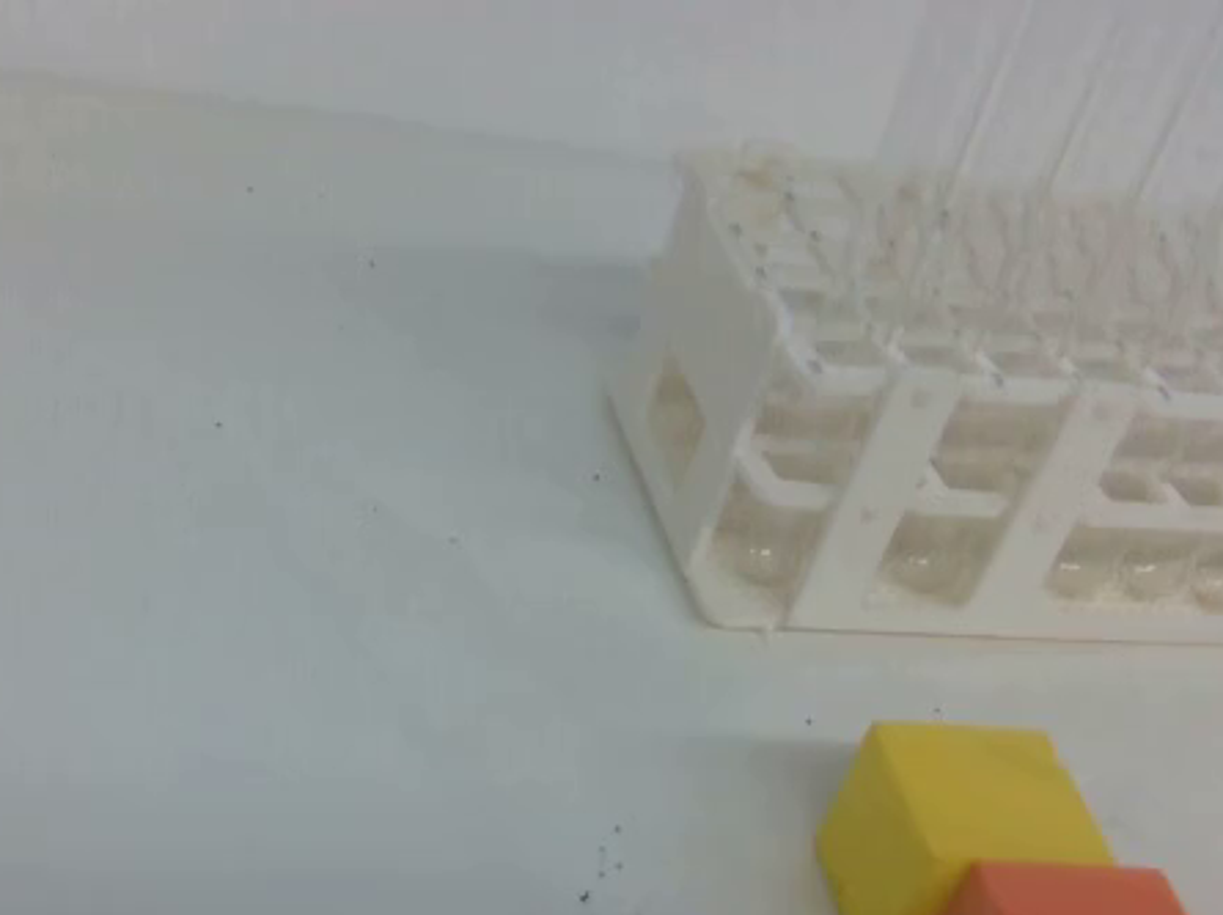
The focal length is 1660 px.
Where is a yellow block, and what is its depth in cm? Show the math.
Pixel: (938, 798)
Endpoints: (827, 881), (1055, 760)
Size in pixels = √((1055 - 827)² + (881 - 760)²) = 258 px
Actual size ≈ 4.6 cm
Distance = focal length × actual size / size in pixels = 1660 × 4.6 / 258 = 29.6 cm
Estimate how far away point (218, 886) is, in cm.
30.8
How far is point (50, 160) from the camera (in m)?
0.544
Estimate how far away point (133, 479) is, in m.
0.410
